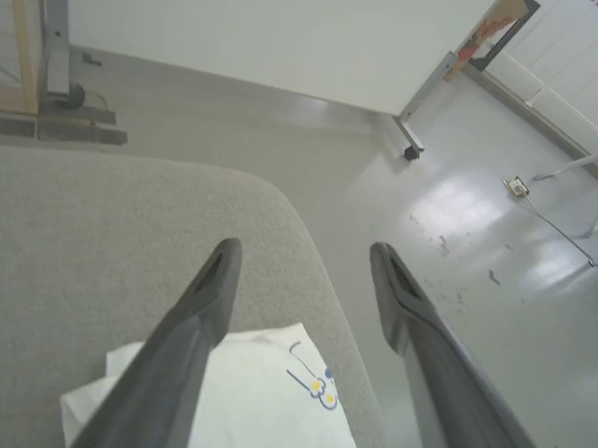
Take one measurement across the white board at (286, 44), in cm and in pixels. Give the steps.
Real size ≈ 112.8 cm
Endpoints: (71, 44), (460, 44)
Size in the image = 460 − 71 = 389 px
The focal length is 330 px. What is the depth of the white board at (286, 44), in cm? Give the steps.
Depth = focal length × real size / size in the image = 330 × 112.8 / 389 = 95.7 cm
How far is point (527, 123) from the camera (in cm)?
225.9
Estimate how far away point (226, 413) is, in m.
0.21
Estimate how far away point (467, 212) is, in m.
1.23
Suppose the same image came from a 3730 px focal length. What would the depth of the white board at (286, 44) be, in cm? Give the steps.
Depth = focal length × real size / size in the image = 3730 × 112.8 / 389 = 1081.6 cm
